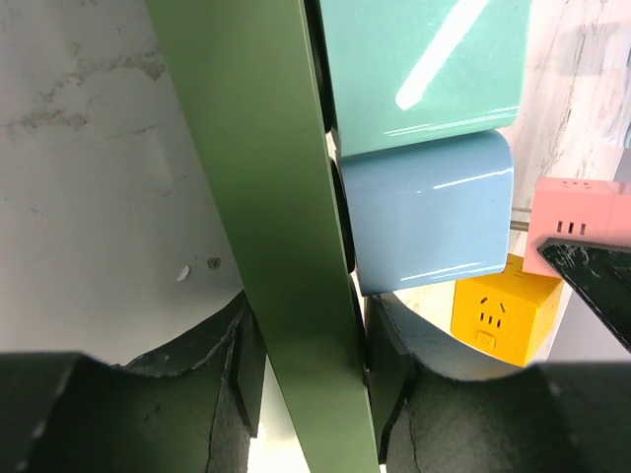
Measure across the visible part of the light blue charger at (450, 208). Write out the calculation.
True size ≈ 4.1 cm
Edge pixels: (351, 226), (511, 198)
Size in pixels = √((511 − 351)² + (226 − 198)²) = 162 px
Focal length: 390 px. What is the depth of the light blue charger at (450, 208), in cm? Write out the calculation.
Distance from the camera = focal length × true size / size in pixels = 390 × 4.1 / 162 = 9.9 cm
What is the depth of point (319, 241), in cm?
9.6
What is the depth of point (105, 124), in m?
0.100
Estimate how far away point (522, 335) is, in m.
0.272
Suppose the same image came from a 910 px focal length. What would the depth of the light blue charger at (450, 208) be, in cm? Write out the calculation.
Distance from the camera = focal length × true size / size in pixels = 910 × 4.1 / 162 = 23.0 cm
